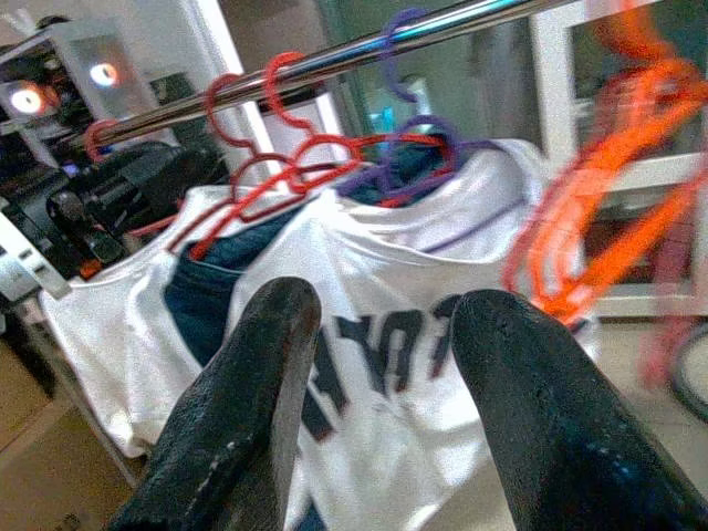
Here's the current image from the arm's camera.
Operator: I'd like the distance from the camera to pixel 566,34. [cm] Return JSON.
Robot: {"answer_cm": 87.3}
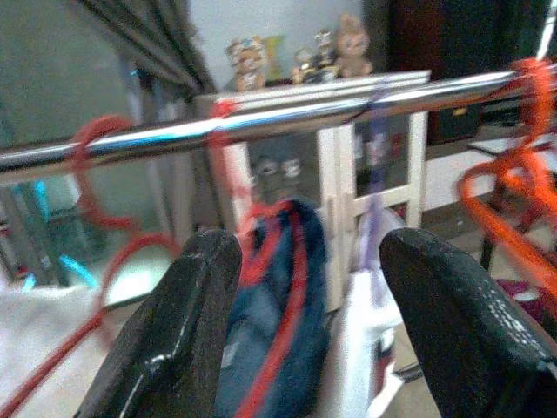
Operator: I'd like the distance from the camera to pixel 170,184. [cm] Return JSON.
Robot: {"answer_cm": 114.8}
